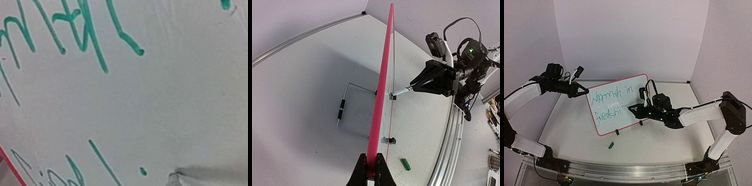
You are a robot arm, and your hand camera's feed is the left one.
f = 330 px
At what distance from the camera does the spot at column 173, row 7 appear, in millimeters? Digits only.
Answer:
104
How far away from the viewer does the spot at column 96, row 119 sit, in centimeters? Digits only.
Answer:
15.6
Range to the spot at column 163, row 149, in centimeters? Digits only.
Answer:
14.0
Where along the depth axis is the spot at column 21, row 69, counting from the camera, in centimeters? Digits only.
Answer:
17.3
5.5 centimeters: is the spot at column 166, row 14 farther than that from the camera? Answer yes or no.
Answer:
yes
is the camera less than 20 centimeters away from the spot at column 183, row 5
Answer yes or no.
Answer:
yes
